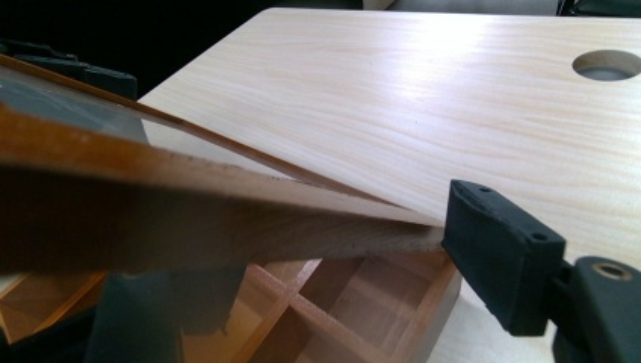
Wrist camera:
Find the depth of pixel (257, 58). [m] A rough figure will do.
0.50 m.
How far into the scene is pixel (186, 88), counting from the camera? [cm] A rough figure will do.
50 cm.
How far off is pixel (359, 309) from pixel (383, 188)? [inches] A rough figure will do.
4 in.
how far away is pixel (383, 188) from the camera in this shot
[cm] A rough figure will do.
27 cm.
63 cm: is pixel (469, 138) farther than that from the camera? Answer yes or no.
No.
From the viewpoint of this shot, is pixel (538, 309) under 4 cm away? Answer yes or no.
No.
